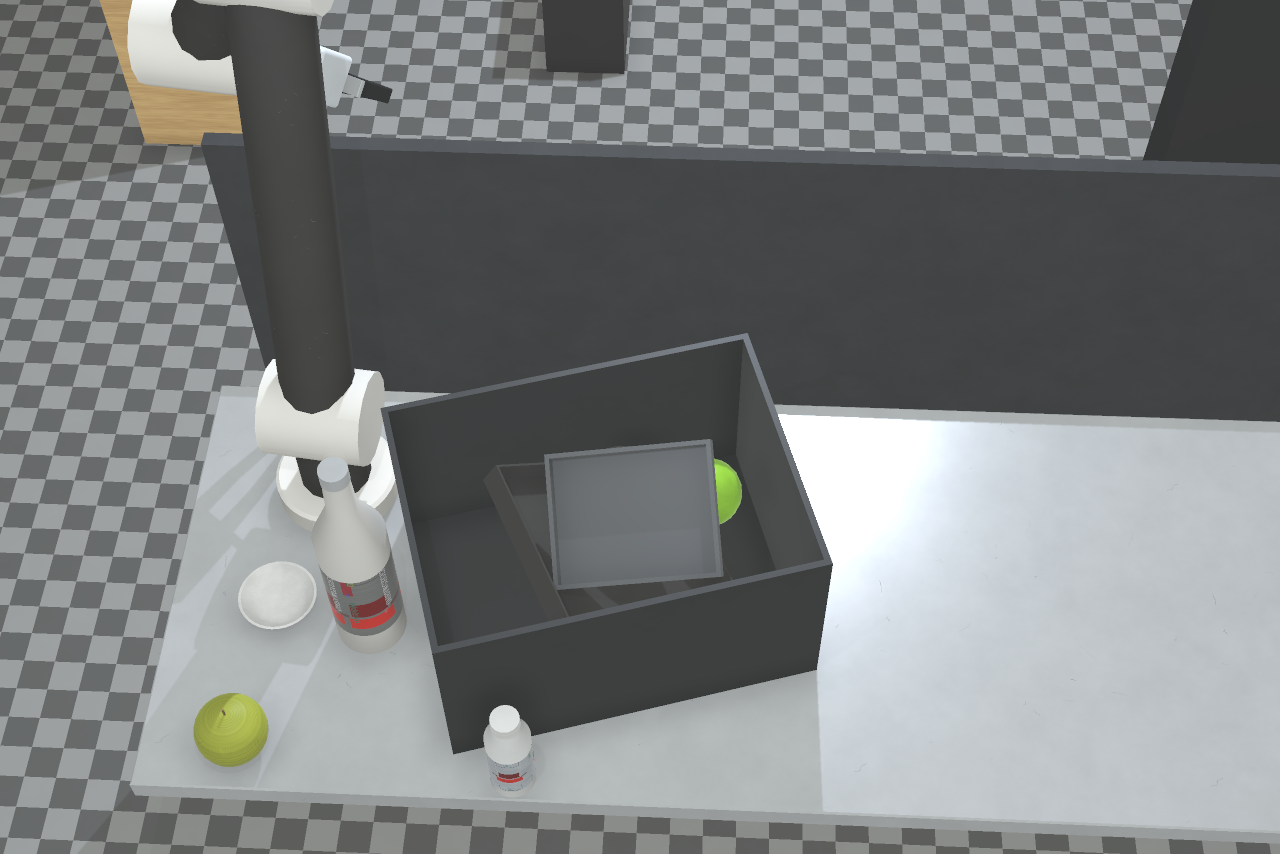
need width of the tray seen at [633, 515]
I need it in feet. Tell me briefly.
The real-world width of the tray seen at [633, 515] is close to 0.6 feet.
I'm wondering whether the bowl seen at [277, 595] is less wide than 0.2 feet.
No.
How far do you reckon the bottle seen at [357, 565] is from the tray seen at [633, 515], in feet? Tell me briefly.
Going straight from the bottle seen at [357, 565] to the tray seen at [633, 515] covers 0.9 feet.
